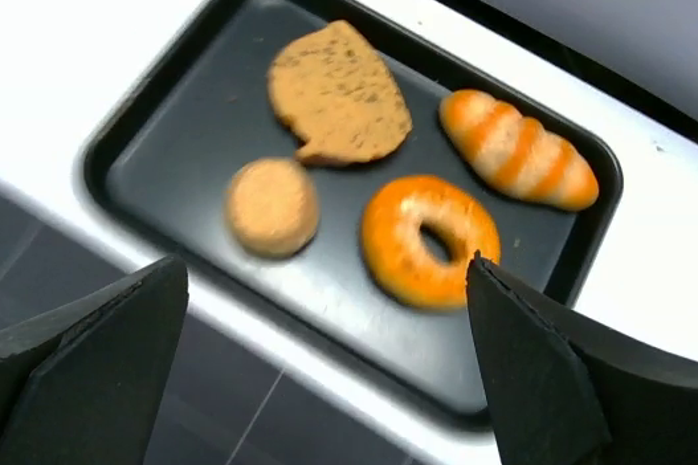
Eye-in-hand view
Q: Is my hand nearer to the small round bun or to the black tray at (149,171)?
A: The small round bun
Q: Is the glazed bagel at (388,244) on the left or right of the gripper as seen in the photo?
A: Right
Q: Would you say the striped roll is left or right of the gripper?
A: Right
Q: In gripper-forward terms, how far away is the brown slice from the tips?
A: About 8.8 inches
